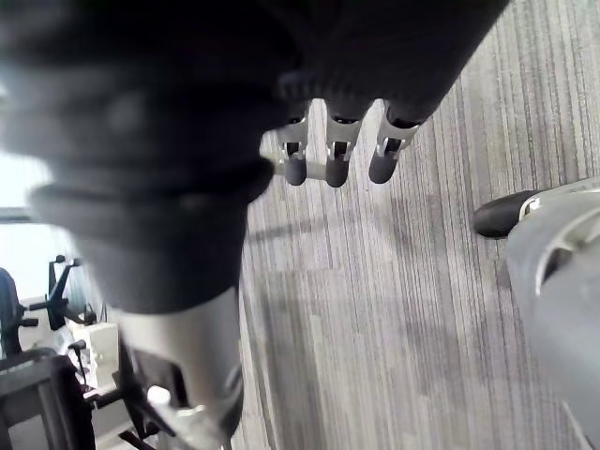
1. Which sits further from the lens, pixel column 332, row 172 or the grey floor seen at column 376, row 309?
grey floor seen at column 376, row 309
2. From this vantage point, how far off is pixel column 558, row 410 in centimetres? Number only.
49
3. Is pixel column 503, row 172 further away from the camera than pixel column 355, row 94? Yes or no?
Yes
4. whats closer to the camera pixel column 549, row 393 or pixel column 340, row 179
pixel column 340, row 179
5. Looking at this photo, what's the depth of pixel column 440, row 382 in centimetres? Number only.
60
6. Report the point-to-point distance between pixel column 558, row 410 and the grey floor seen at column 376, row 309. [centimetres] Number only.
35
